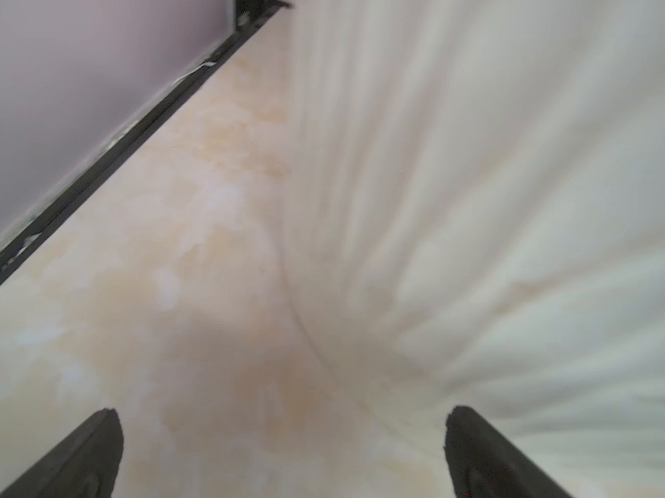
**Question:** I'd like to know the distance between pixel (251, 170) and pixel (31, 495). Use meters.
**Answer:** 0.202m

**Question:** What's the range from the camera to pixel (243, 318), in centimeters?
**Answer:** 18.2cm

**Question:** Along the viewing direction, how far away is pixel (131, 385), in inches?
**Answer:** 6.0in

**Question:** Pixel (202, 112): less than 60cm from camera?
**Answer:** yes

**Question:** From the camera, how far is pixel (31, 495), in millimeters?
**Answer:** 58mm

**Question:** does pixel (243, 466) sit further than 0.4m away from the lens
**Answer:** no

